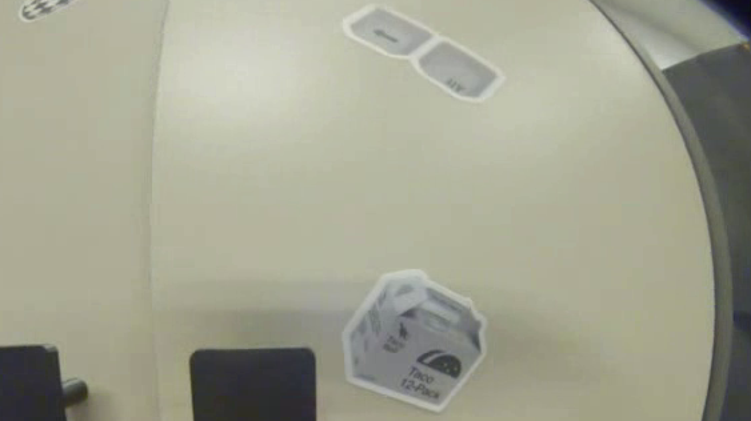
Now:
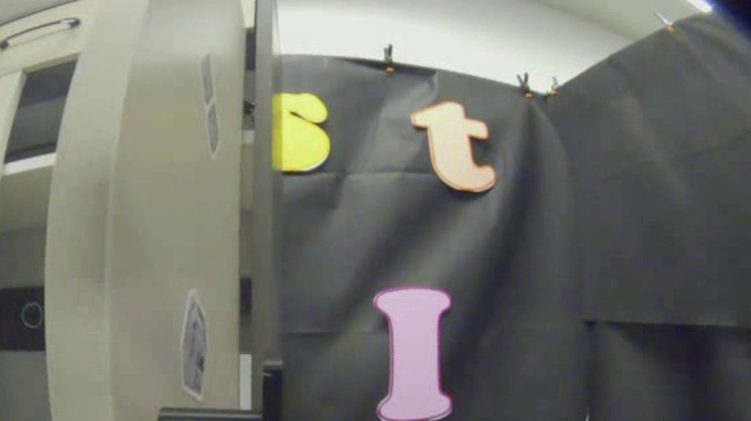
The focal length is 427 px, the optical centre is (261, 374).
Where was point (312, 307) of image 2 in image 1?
hidden
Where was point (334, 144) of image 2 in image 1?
hidden
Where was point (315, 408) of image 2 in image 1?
hidden
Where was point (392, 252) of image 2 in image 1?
hidden
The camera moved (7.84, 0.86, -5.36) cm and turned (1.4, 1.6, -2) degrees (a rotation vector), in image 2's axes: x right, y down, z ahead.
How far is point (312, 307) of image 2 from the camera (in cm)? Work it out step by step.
Match in image 1: hidden, so can't triangulate
Depth by eye ≈ 24.6 cm
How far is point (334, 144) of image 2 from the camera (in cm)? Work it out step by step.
Match in image 1: hidden, so can't triangulate
Depth by eye ≈ 23.2 cm
